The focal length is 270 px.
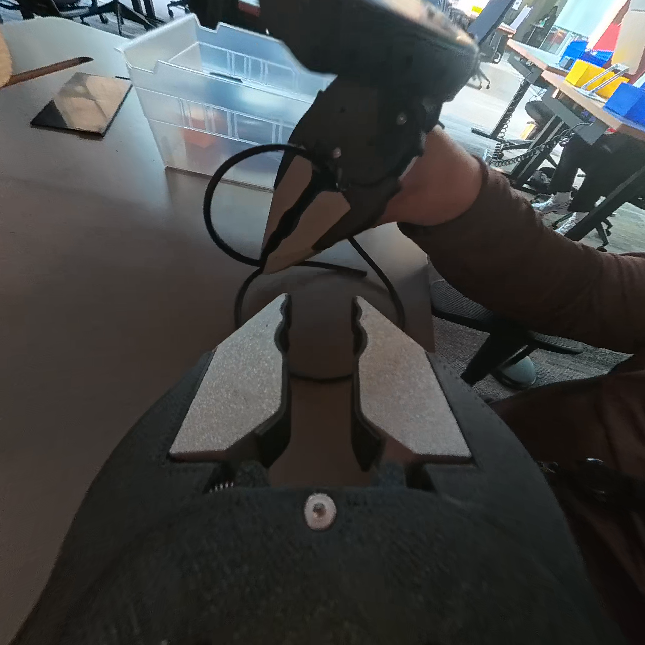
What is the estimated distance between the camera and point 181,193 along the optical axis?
0.303 metres

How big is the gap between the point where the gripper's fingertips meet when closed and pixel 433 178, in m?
0.142

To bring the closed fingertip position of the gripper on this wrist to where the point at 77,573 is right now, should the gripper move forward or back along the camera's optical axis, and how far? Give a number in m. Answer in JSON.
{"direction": "back", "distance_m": 0.107}

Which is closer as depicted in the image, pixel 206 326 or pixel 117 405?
pixel 117 405

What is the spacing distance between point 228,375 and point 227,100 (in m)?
0.299

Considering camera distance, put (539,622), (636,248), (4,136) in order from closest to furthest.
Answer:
1. (539,622)
2. (4,136)
3. (636,248)

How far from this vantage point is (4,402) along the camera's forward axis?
0.160 metres

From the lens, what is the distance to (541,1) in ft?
13.482

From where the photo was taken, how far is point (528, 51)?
2.372 meters

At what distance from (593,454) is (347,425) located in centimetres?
23.1

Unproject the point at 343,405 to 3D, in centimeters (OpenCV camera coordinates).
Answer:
(1.6, 6.2, 20.2)

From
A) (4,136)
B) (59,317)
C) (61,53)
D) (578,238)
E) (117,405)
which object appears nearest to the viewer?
(117,405)

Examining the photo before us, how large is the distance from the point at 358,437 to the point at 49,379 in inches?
8.19

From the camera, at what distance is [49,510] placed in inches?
5.43

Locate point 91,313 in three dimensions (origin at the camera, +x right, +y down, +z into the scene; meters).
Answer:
(-0.173, -0.007, 0.203)

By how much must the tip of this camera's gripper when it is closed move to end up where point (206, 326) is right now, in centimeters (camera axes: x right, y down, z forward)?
(-9.2, 1.7, 6.4)

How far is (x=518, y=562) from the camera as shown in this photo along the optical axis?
4.4cm

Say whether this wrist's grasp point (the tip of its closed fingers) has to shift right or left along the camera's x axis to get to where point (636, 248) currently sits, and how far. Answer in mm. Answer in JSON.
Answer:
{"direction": "right", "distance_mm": 2717}

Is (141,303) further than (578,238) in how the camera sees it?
No

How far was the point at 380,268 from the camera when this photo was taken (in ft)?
0.988

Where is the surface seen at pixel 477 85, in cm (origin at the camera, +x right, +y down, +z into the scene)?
(262.0, -399.1, 456.3)

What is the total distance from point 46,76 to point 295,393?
0.588 metres

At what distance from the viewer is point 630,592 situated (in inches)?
7.20

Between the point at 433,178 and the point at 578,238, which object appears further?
the point at 578,238

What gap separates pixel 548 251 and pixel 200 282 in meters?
0.347

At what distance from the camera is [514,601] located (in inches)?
1.58

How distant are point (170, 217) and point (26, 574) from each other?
10.75 inches
